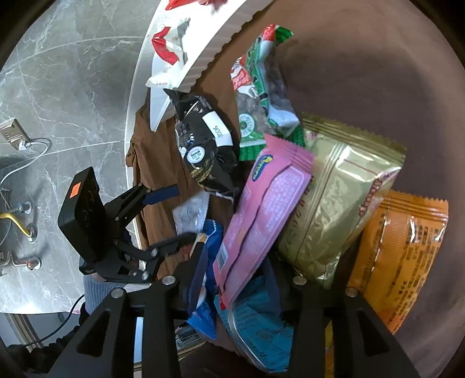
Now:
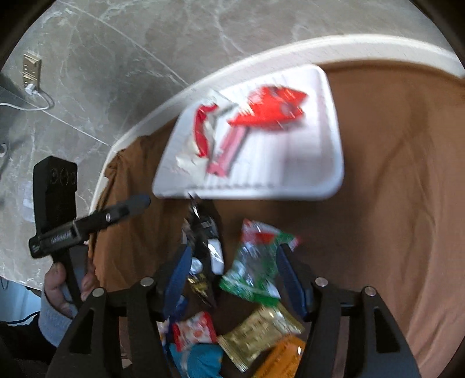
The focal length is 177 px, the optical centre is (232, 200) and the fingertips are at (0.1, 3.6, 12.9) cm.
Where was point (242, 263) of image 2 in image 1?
[248, 113]
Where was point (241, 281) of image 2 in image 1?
[254, 136]
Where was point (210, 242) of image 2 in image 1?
[206, 117]
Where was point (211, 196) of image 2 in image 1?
[191, 81]
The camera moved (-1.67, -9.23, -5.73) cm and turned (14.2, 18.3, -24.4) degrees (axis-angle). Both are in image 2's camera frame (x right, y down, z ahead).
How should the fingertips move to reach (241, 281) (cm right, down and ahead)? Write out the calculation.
Same point in image 1: (254, 136)
Lens distortion: too large to triangulate
Depth: about 16.2 cm
Right of the camera: about 0.9 cm
Down from the camera: about 8.0 cm
Offset = (right, down, depth) - fingertips = (0.9, 8.0, 16.2) - (0.1, 3.6, 12.9) = (0.8, 4.4, 3.3) cm
Between the fingers? no
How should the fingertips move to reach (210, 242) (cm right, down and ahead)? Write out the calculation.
Same point in image 1: (206, 117)
Lens distortion: small
Corrected for the turn = (206, 117) rotated by (-14.2, -18.3, 24.4) degrees = (179, 146)
Disparity in y = 146 - 242 = -96 px
Pixels from centre = 146 - 200 = -54 px
Depth = (focal length * move down - pixels from centre * move ahead) / disparity = (177 * (-9.23) - (-54) * (-5.73)) / (-96) = (-1633.71 - 309.42) / (-96) = -1943.13 / (-96) = 20.2 cm
Right of the camera = (x - centre x) * depth / focal length = (210 - 232) * 20.2 / 177 = -2.5 cm
Down from the camera = (y - centre y) * depth / focal length = (242 - 200) * 20.2 / 177 = 4.8 cm
Offset = (right, down, depth) - fingertips = (-2.5, 4.8, 20.2) - (0.1, 3.6, 12.9) = (-2.6, 1.2, 7.3) cm
Between the fingers? no
